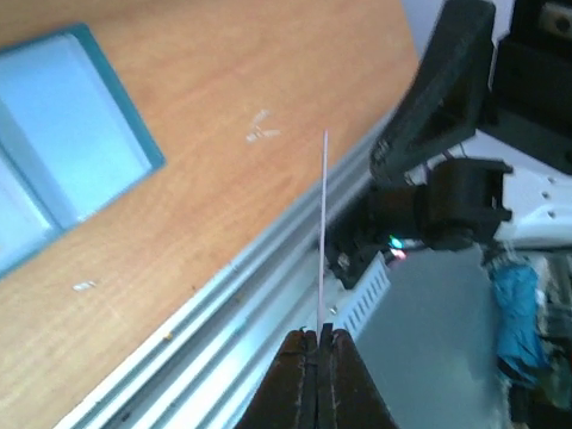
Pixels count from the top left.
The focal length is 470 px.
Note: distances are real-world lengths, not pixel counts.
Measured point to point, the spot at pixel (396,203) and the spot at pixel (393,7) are 12 in apart.
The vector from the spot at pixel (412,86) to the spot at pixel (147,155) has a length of 8 in.
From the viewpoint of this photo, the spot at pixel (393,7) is 24 in away.
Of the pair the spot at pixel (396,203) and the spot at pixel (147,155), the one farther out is the spot at pixel (396,203).
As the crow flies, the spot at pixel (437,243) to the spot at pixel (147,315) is 11 in.
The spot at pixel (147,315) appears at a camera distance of 13 in.
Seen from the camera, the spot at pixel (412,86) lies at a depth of 7 in.
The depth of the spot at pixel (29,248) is 10 in.
